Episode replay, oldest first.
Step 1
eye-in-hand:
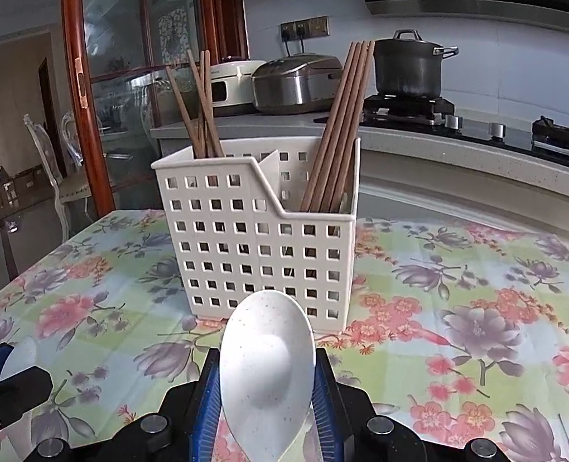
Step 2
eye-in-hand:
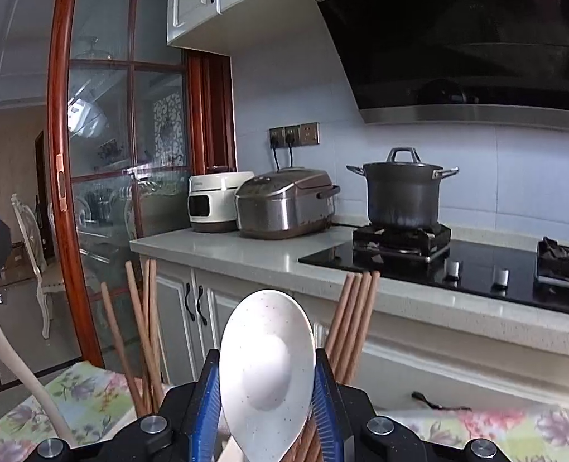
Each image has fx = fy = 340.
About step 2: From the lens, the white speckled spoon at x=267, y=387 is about 11.0cm away.
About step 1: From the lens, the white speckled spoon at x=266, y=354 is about 11.1cm away.
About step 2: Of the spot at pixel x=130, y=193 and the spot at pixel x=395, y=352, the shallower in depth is the spot at pixel x=395, y=352.
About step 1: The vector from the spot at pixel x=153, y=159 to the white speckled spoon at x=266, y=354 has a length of 157.9cm.
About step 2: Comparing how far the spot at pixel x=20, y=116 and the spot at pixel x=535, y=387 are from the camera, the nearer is the spot at pixel x=535, y=387.
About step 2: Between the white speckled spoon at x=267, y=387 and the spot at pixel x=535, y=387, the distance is 56.7cm.
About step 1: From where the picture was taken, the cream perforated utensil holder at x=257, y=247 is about 25.3cm away.
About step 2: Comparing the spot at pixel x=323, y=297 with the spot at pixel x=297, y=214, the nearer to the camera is the spot at pixel x=323, y=297.
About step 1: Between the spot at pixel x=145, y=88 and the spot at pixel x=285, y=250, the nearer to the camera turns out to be the spot at pixel x=285, y=250.
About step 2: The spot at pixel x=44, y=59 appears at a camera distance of 304.8cm.
